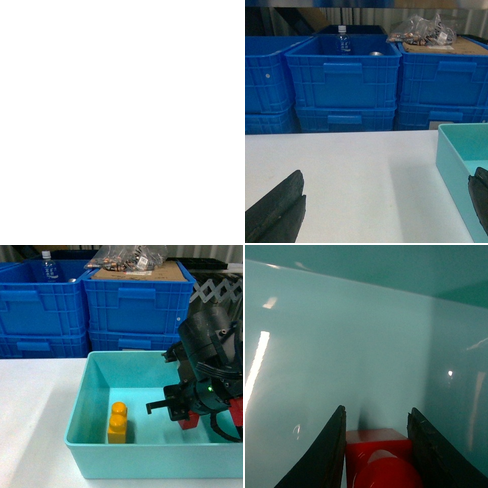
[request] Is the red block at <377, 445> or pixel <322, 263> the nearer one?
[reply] red block at <377, 445>
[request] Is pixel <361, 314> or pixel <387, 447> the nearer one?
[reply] pixel <387, 447>
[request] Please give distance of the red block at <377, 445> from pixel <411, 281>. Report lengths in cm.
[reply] 10.1
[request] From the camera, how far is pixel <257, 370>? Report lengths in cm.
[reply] 12.5
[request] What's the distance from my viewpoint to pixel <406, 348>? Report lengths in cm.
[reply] 13.9
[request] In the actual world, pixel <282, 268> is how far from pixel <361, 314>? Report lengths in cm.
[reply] 6.2
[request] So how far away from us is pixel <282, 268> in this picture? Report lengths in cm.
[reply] 13.7
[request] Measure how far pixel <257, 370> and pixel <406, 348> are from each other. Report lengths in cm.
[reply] 9.8
